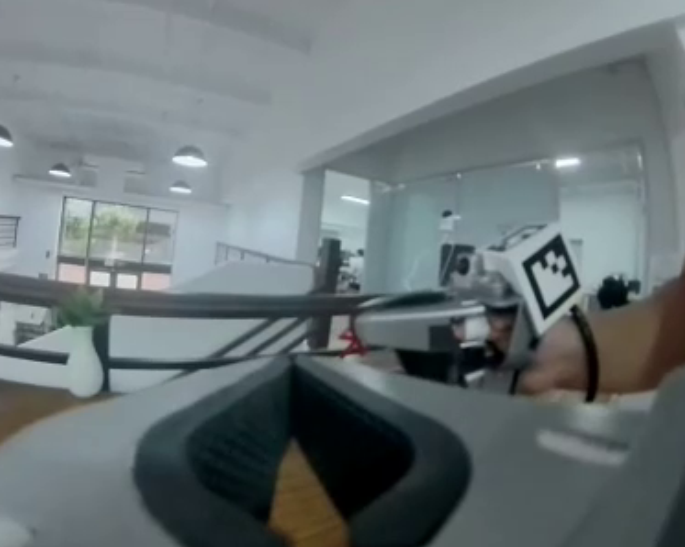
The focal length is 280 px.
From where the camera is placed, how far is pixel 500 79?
1312 millimetres

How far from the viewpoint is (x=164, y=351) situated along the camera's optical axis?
6.790ft

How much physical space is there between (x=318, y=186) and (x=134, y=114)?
13.554 ft

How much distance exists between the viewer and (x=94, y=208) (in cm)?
461.5

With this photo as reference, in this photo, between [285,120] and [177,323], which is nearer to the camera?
[177,323]

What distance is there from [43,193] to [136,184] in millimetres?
2636

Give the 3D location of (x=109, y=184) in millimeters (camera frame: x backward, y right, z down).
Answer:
(-4549, -5134, -1861)

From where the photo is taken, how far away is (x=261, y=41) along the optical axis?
9.068 ft

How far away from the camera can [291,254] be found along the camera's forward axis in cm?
400.2

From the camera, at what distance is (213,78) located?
11.399ft

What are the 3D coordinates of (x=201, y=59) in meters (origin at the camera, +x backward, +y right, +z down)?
(-2.972, -1.973, -3.166)

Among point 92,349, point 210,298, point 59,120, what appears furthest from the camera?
point 59,120

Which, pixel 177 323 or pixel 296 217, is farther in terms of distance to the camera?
pixel 296 217

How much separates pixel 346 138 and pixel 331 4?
1.690m

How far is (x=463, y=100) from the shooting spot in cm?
158.5

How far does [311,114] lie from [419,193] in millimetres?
2383

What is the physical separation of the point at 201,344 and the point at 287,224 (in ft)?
7.678

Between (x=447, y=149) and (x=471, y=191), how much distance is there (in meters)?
0.699

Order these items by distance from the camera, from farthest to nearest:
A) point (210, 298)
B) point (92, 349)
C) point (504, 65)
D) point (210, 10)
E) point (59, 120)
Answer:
point (59, 120)
point (210, 10)
point (504, 65)
point (210, 298)
point (92, 349)

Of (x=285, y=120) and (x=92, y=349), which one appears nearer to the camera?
(x=92, y=349)

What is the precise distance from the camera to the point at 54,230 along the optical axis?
14.389 ft

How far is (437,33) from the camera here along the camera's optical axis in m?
1.519

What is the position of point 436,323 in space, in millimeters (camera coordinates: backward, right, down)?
(-227, 75, 41)
